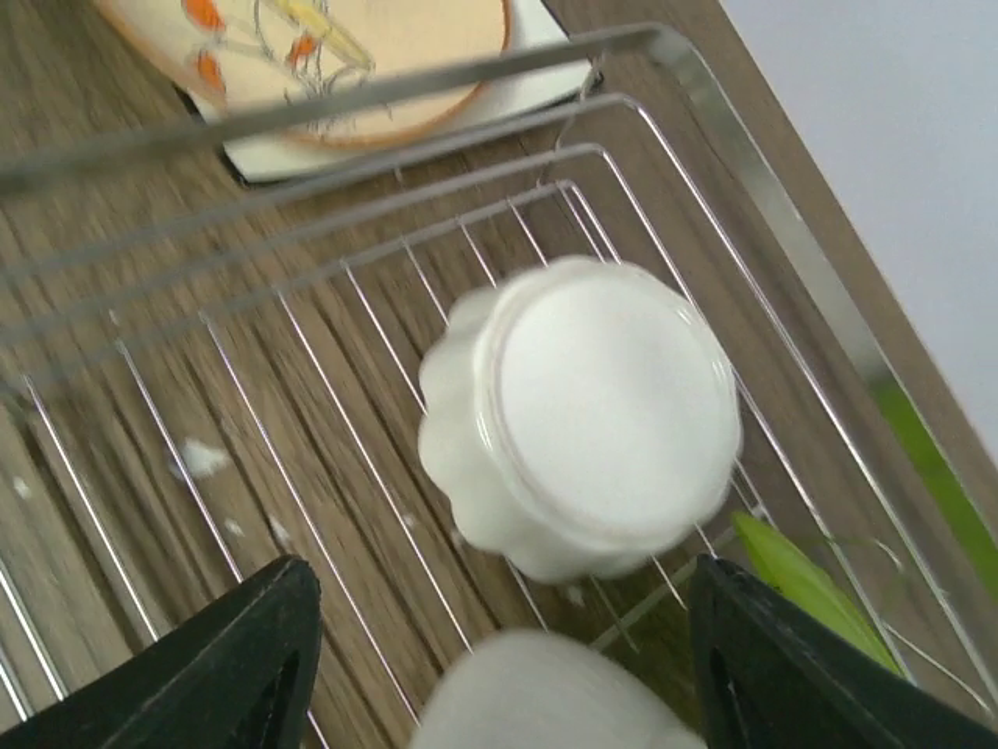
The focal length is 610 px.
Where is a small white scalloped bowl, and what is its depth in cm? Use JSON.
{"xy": [585, 412], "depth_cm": 22.8}
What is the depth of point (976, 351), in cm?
40.5
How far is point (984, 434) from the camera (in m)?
0.42
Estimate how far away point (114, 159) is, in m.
0.15
